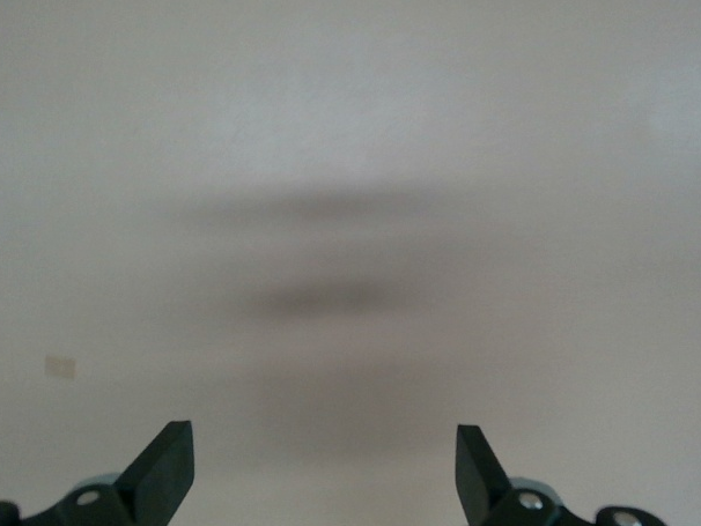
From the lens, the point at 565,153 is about 461 mm away.
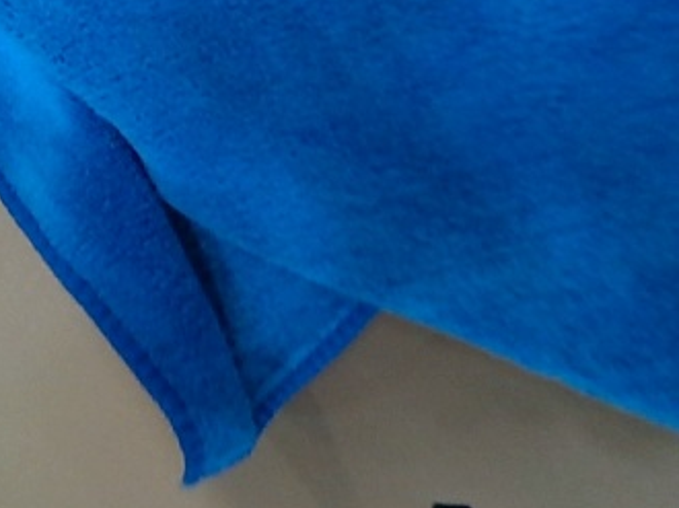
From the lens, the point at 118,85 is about 177 mm away.
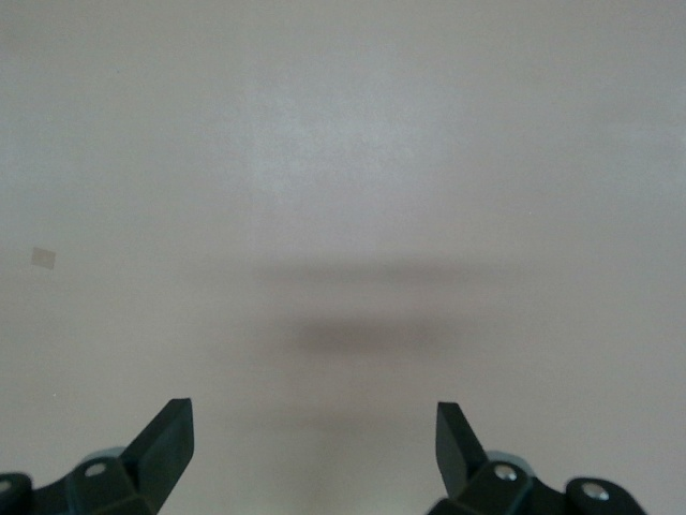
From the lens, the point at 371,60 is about 509 mm away.
